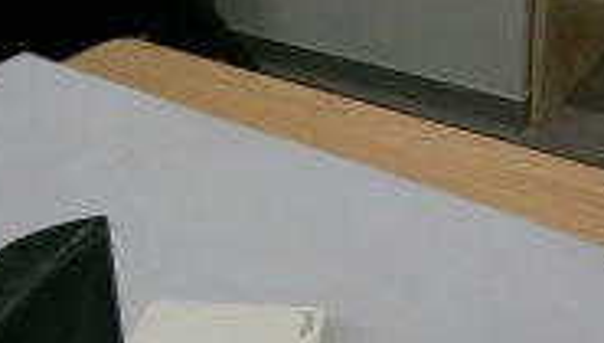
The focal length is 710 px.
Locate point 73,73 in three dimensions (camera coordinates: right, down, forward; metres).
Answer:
(-0.191, -0.082, 0.628)

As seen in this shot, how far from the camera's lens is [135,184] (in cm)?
46.9

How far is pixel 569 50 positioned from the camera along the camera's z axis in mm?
1640

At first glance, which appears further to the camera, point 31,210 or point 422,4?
point 422,4

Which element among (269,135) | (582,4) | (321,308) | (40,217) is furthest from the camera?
(582,4)

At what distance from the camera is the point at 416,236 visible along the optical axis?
38.7 centimetres

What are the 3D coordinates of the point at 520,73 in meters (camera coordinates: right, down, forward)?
(0.494, -0.221, 1.561)

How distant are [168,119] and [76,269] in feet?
1.509

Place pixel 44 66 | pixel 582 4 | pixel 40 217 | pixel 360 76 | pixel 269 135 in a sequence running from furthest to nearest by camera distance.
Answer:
pixel 360 76
pixel 582 4
pixel 44 66
pixel 269 135
pixel 40 217

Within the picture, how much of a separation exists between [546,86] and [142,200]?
1320mm

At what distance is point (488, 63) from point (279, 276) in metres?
1.333

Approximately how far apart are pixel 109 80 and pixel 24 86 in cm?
7.0

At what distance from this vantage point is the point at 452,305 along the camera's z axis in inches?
13.38

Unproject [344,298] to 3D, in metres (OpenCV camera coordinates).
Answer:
(0.022, 0.064, 0.355)

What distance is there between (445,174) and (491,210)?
7.5 cm

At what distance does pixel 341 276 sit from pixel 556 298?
0.359ft

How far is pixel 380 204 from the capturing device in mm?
416

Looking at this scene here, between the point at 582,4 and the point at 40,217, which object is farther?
the point at 582,4

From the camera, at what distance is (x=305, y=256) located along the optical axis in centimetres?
38.6

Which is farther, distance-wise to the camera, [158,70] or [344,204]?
[158,70]

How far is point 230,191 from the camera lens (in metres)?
0.448

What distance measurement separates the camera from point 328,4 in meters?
1.790

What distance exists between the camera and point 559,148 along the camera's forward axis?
5.067 ft
